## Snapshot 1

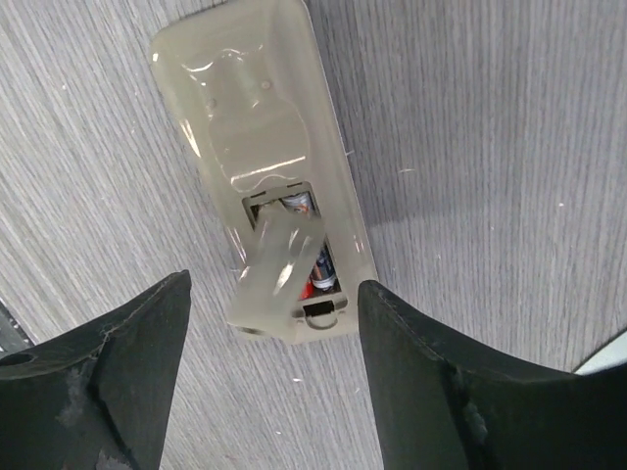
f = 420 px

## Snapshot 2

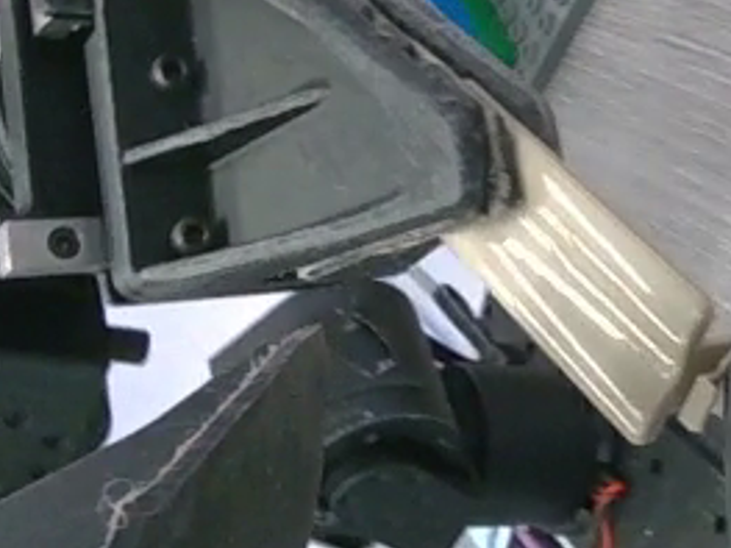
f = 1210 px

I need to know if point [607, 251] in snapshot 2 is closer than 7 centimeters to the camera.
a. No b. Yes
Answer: a.
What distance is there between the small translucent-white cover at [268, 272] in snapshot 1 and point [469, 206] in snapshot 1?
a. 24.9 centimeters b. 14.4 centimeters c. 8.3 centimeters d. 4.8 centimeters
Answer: c.
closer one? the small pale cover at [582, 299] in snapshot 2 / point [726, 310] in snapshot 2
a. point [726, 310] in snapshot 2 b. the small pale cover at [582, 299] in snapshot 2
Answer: b.
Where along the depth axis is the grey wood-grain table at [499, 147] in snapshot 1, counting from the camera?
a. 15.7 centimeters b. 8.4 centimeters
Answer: a.
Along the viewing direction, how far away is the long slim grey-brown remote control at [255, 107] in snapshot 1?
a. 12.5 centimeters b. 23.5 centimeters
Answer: a.
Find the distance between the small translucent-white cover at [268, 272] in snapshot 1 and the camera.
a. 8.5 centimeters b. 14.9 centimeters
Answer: b.
